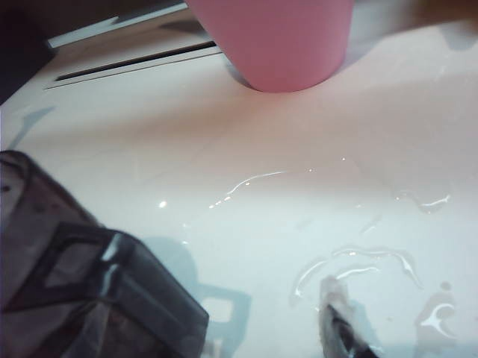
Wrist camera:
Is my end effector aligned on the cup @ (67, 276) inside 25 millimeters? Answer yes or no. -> no
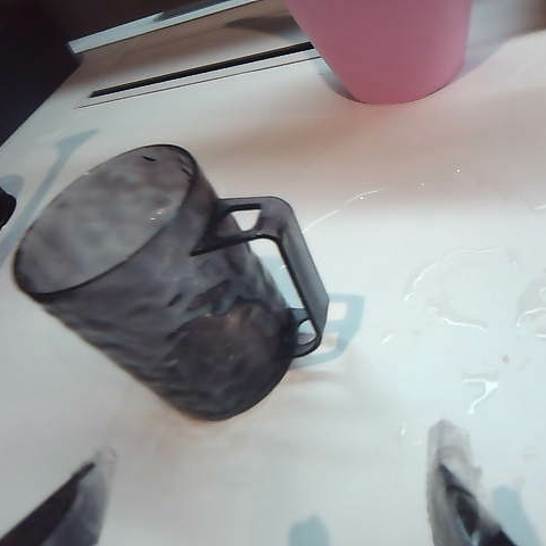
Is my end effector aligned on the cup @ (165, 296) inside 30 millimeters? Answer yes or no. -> no
